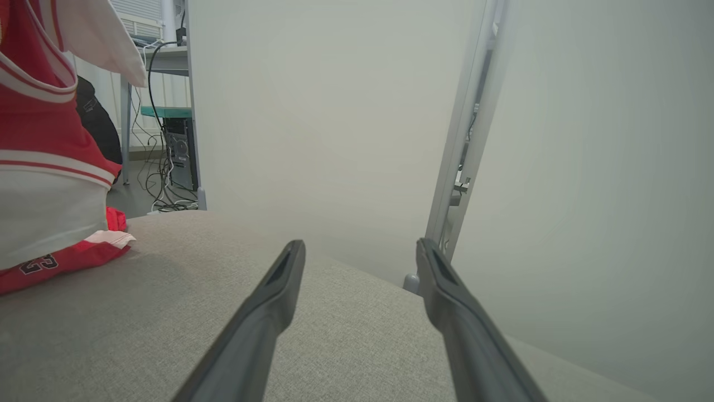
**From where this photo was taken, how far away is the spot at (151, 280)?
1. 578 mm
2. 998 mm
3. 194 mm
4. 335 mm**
4

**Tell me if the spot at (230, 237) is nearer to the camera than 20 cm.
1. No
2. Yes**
1

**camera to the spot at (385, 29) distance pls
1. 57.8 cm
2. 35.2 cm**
1

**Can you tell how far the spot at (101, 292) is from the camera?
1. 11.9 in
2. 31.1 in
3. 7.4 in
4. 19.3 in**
1

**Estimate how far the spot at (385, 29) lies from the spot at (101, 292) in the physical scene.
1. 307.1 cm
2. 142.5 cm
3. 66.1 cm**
3

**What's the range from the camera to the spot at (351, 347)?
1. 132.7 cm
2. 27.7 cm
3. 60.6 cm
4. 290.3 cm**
2

